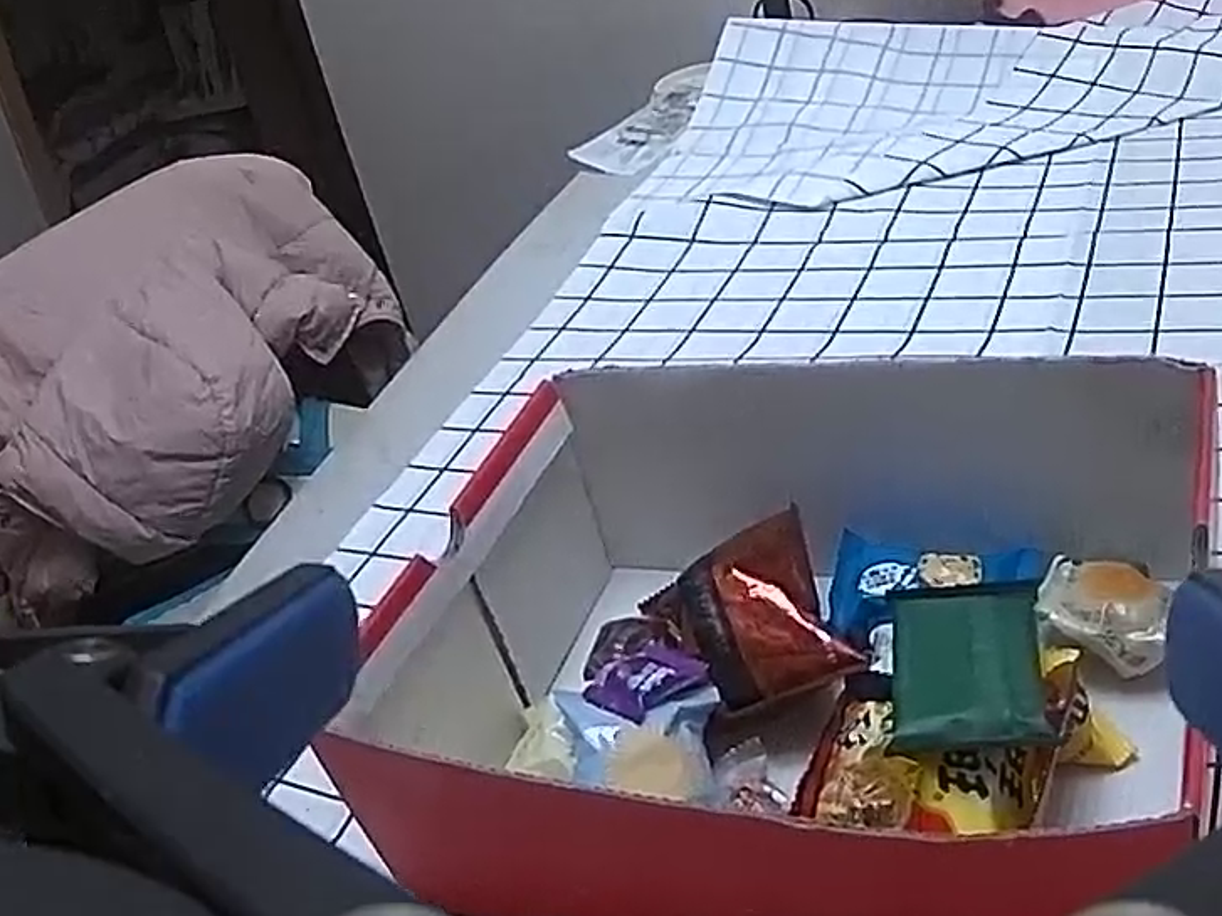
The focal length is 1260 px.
Which direction, right or left, would a robot push the red-brown packet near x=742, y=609 to get it to the green snack bar?
Right
Is the green snack bar less broad than 3 centimetres? (yes/no)
No
